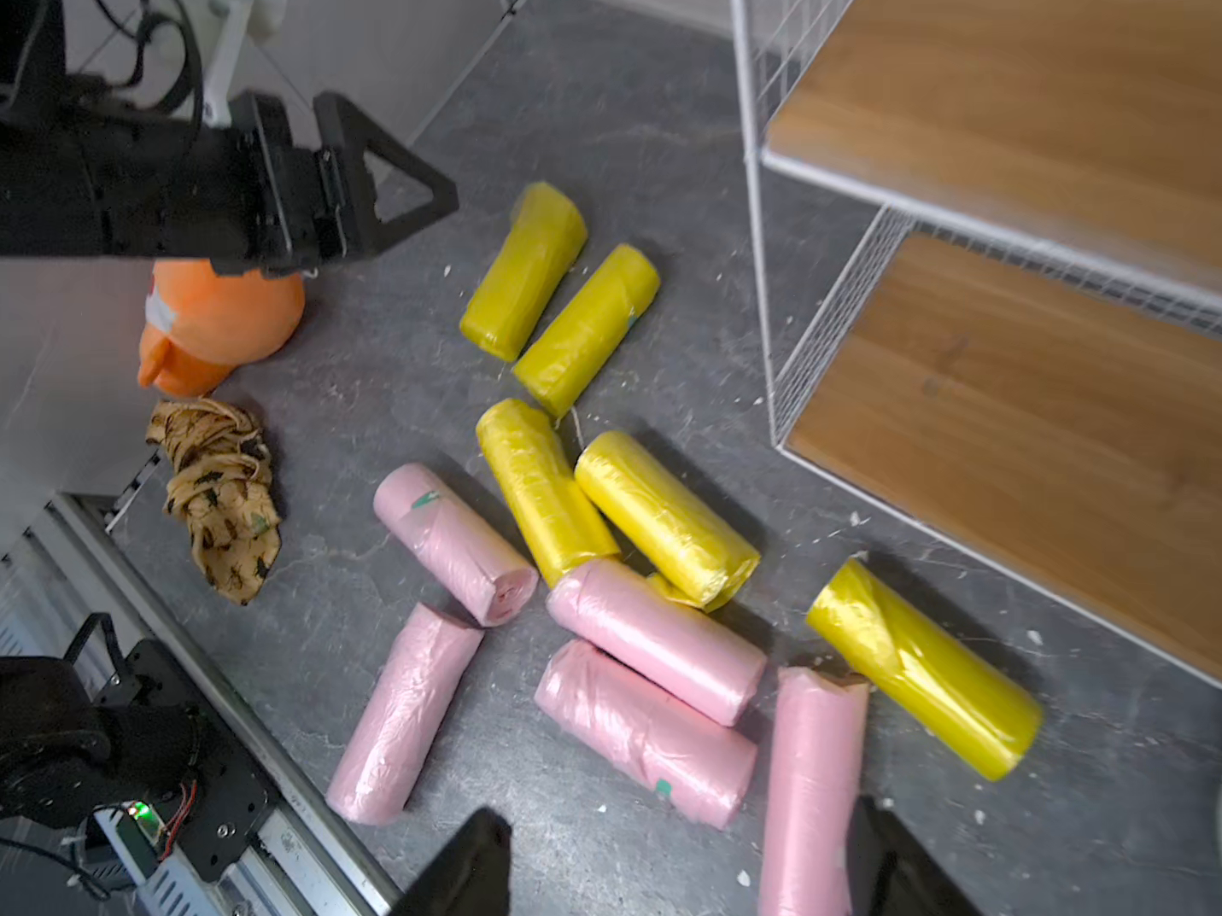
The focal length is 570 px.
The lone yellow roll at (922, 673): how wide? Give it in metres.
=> It's about 0.046 metres across.
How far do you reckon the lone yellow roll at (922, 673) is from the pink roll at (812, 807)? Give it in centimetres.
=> I get 9.2 centimetres.
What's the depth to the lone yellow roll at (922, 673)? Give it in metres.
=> The depth is 0.320 metres.
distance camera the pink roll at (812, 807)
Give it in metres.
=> Approximately 0.316 metres.
